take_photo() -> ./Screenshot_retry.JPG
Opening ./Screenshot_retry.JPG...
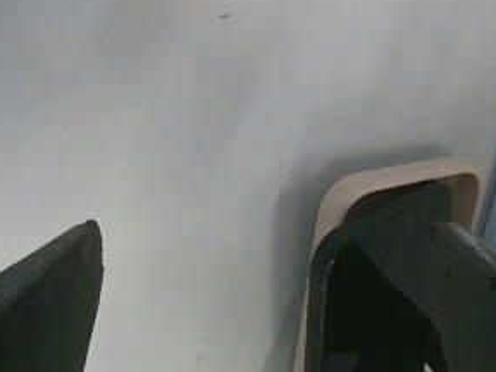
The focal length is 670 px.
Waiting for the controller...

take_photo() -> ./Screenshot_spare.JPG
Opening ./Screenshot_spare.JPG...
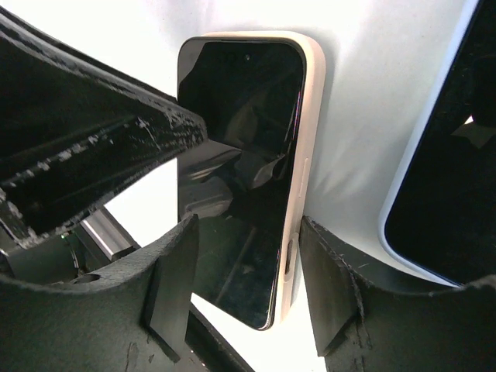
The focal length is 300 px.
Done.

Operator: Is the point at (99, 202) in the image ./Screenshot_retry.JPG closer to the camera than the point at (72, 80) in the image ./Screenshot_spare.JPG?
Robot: no
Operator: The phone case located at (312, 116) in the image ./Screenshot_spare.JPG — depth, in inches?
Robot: 4.9 inches
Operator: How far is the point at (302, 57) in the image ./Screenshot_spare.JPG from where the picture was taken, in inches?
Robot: 4.5 inches
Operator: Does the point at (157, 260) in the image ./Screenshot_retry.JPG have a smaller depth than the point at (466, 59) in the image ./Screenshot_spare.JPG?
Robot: no
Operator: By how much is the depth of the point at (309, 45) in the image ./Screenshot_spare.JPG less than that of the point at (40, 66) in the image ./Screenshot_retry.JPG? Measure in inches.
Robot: 2.6 inches
